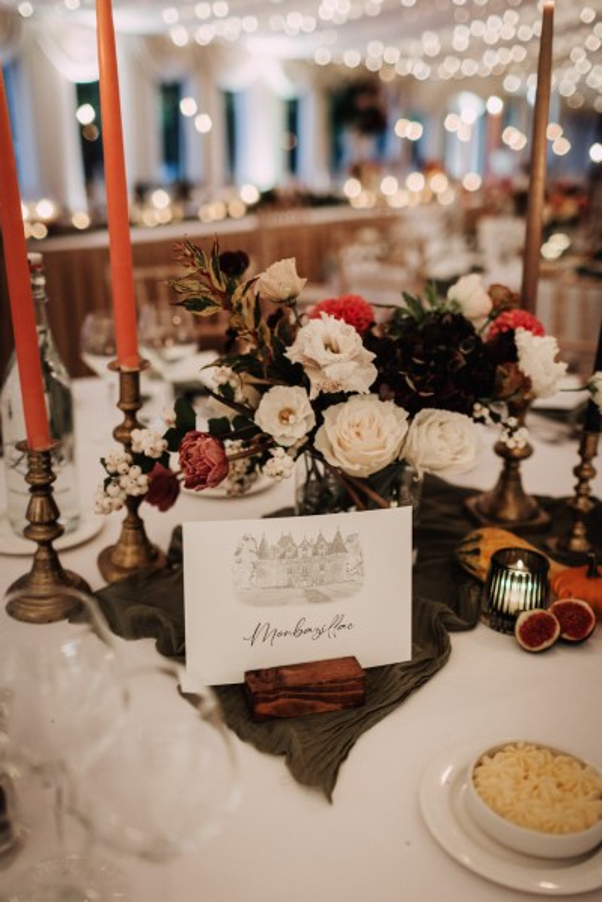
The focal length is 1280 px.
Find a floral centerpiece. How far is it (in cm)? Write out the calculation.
Pixel: (336, 386)
Endpoints: (106, 458), (557, 350)
Apparent size = sqrt((557 - 106)^2 + (458 - 350)^2) = 464 px
True size ≈ 38.2 cm
Depth = focal length * true size / apparent size = 1280 * 38.2 / 464 = 105.4 cm
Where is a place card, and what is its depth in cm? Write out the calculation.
Pixel: (297, 594)
Endpoints: (185, 612), (411, 572)
Apparent size = sqrt((411 - 185)^2 + (612 - 572)^2) = 230 px
True size ≈ 18.1 cm
Depth = focal length * true size / apparent size = 1280 * 18.1 / 230 = 100.7 cm
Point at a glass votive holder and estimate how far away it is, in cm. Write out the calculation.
Pixel: (513, 586)
Endpoints: (492, 628), (532, 551)
Apparent size = sqrt((532 - 492)^2 + (628 - 551)^2) = 87 px
True size ≈ 7.4 cm
Depth = focal length * true size / apparent size = 1280 * 7.4 / 87 = 108.9 cm
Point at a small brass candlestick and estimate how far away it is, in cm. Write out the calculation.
Pixel: (133, 523)
Endpoints: (128, 575), (130, 368)
Apparent size = sqrt((130 - 128)^2 + (575 - 368)^2) = 207 px
True size ≈ 19.2 cm
Depth = focal length * true size / apparent size = 1280 * 19.2 / 207 = 118.7 cm
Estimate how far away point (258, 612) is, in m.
1.005
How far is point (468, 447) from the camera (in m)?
1.032
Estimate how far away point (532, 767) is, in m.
0.888
